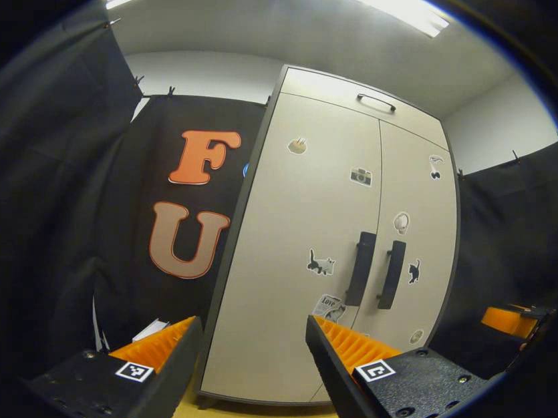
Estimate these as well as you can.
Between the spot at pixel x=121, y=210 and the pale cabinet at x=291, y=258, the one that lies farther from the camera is the spot at pixel x=121, y=210.
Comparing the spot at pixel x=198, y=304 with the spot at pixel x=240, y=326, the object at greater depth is the spot at pixel x=198, y=304.
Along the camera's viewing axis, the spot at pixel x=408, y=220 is 16 inches out.
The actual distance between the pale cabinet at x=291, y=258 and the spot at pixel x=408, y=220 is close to 11 inches.
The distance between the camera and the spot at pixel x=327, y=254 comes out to 15 inches.
